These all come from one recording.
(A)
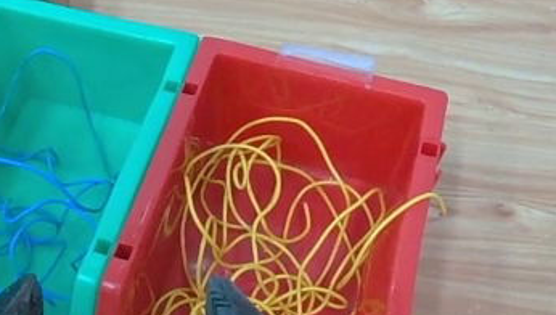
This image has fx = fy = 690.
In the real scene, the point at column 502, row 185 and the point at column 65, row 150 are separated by 9.7 in, point to point.
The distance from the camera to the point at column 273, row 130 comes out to 14.6 in.
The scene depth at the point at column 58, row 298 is 13.4 in.
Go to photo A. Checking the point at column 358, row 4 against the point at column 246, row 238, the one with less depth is the point at column 246, row 238.
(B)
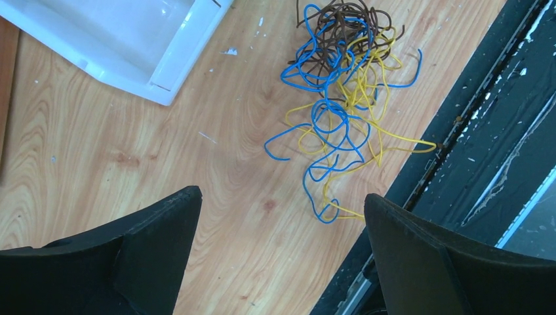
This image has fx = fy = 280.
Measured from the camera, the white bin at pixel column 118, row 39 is 11.1 in away.
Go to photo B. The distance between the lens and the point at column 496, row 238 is 13.5 in.
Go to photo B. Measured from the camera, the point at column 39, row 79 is 11.5 in away.
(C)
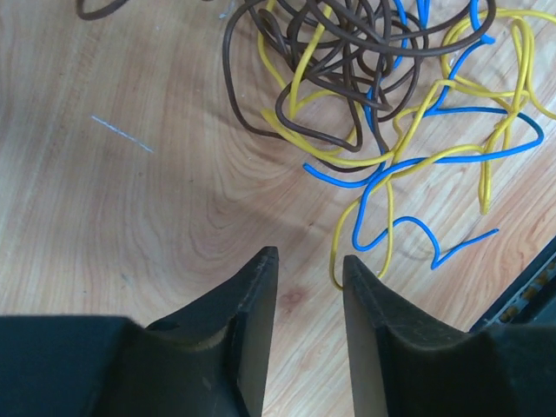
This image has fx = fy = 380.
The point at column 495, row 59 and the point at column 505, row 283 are 5.0 in apart.
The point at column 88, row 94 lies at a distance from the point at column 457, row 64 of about 5.2 in.
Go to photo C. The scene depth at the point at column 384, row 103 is 5.5 in.
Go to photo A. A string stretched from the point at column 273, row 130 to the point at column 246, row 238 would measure 2.4 in.
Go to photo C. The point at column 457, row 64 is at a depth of 5.4 in.
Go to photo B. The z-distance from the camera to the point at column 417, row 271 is 3.5 in.
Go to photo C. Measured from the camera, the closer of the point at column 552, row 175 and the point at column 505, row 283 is the point at column 552, row 175.
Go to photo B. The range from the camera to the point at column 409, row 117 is 12.2 in.
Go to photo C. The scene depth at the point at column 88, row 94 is 5.1 in.
